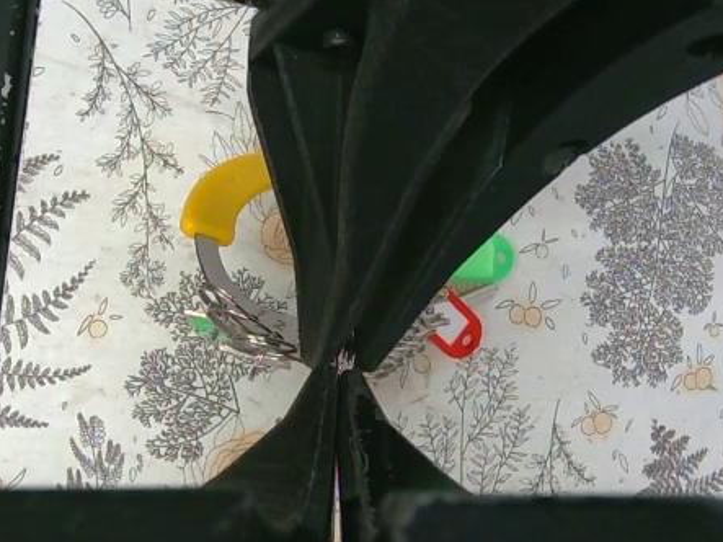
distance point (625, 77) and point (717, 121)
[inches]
10.9
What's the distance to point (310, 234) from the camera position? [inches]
6.2
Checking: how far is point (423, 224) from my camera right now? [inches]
5.4
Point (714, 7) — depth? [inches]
3.3
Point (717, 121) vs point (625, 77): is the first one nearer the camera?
No
